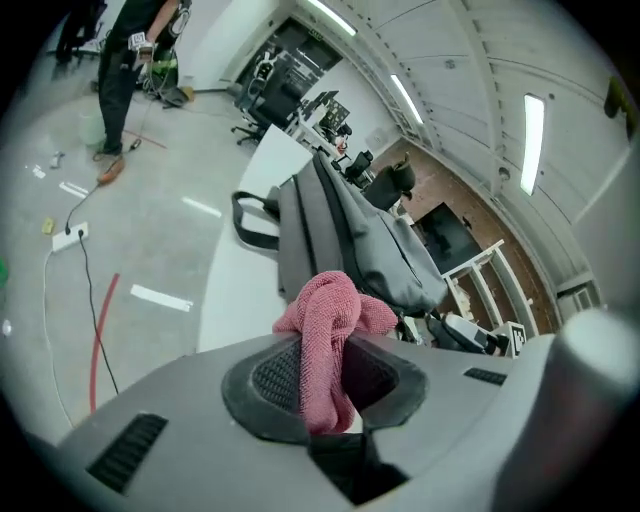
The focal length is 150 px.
The camera sees the cloth seen at x=325, y=329 at a depth of 3.2 inches.
The spot at x=216, y=341 appears at a camera distance of 4.3 inches.
The backpack seen at x=350, y=225 has a depth from the camera of 5.6 inches.
